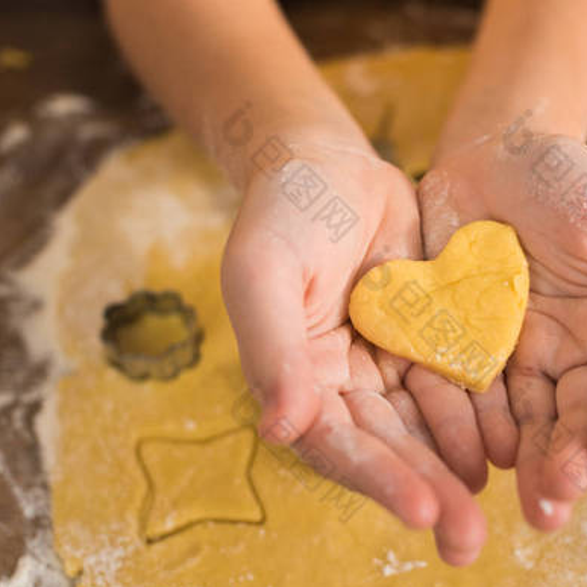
The physical width of the metal cookie cutter @ (152, 335) comes out to 0.041 meters.
Of the cut dough scrap @ (449, 305) and the metal cookie cutter @ (152, 335), the one nearer the lens is the cut dough scrap.
Width-wise, the cut dough scrap @ (449, 305) comes in at 0.056 meters.
